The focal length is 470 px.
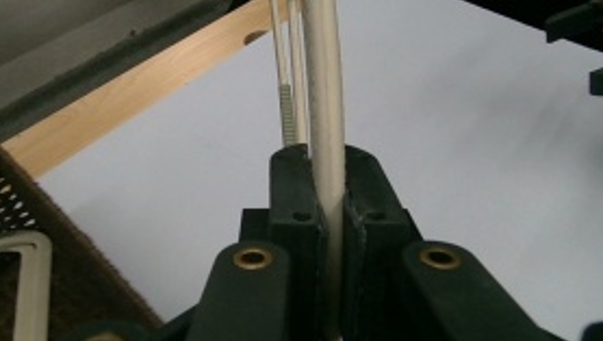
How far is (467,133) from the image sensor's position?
0.515 m

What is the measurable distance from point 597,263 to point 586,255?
0.010m

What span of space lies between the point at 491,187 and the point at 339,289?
1.373ft

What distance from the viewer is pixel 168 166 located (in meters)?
0.468

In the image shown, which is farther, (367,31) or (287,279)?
(367,31)

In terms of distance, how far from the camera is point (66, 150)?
49.8 centimetres

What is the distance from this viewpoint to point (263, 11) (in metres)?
0.689

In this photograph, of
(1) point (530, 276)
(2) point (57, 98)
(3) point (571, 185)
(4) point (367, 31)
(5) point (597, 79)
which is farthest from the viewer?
(2) point (57, 98)

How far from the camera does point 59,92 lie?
143.0cm

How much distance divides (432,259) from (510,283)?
0.368 metres

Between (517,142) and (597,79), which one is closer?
(597,79)

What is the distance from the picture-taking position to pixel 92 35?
1.625m

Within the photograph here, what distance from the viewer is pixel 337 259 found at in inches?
3.45

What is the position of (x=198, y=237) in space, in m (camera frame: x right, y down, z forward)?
(-0.092, 0.060, 0.416)

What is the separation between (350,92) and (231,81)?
0.464 feet

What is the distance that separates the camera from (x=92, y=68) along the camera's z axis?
1508 millimetres

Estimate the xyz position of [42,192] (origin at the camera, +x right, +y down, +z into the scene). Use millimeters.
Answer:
(-167, 14, 292)

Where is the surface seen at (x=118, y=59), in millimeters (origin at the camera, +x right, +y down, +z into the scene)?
(-620, -374, 1540)

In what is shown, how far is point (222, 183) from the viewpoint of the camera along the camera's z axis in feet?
1.496

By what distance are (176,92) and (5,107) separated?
3.716ft

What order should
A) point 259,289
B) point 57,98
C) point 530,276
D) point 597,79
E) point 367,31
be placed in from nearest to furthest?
point 259,289
point 597,79
point 530,276
point 367,31
point 57,98

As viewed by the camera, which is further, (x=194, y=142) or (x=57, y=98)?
(x=57, y=98)

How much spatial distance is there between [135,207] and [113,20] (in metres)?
1.489
